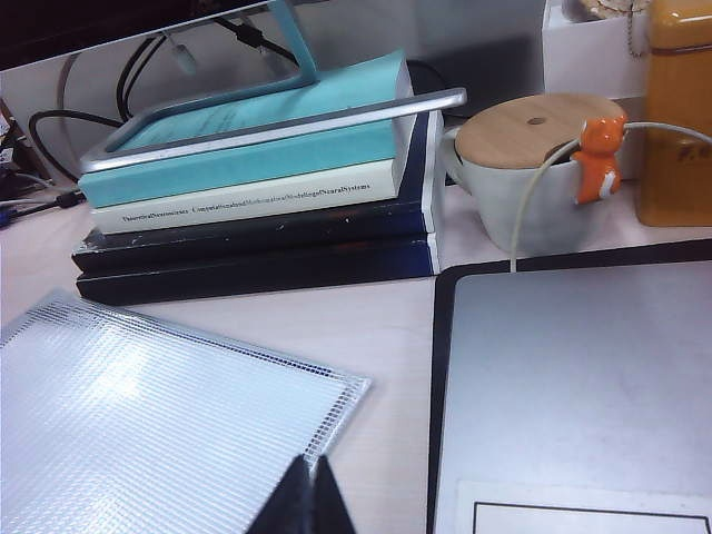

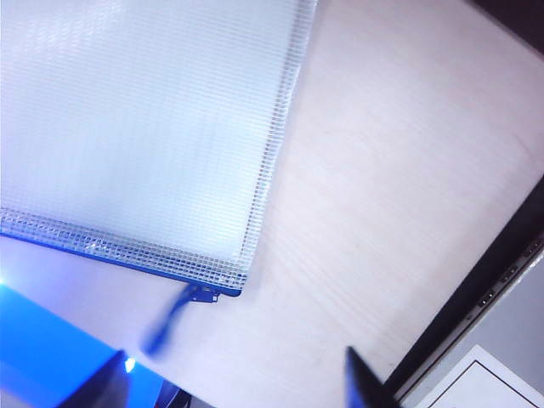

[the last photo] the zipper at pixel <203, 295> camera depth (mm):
261
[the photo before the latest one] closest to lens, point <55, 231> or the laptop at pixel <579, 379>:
laptop at pixel <579, 379>
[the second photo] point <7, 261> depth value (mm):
261
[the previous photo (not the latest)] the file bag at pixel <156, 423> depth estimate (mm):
296
